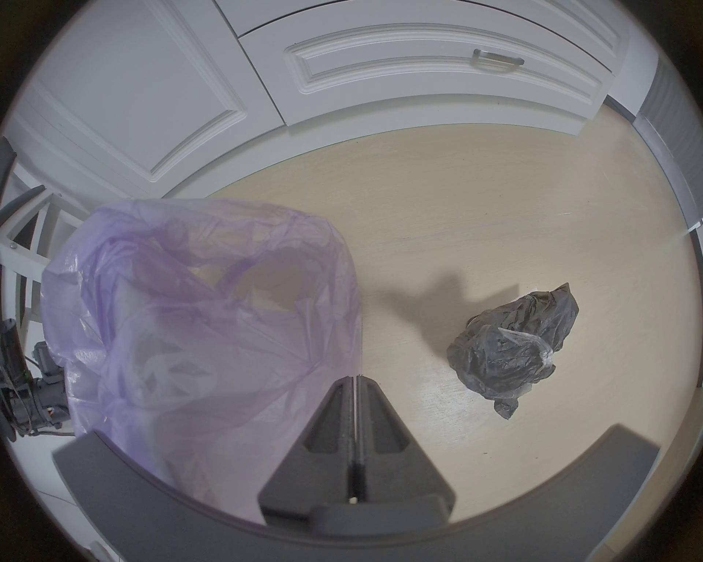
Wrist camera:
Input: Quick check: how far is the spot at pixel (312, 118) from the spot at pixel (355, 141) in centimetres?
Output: roughly 11.1 cm
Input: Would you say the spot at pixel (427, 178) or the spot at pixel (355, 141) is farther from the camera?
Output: That's the spot at pixel (355, 141).
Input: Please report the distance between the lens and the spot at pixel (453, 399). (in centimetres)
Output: Close to 19.0 cm.
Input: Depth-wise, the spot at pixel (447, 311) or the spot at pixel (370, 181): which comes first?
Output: The spot at pixel (447, 311) is nearer the lens.
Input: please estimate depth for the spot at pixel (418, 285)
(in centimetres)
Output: Roughly 22.9 cm.
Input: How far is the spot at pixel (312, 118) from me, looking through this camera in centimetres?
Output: The spot at pixel (312, 118) sits about 30.0 cm away.
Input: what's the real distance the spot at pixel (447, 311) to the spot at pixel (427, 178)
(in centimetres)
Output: About 19.8 cm, straight-line.
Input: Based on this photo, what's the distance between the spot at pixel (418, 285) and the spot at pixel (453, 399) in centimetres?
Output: It comes to 14.8 cm.
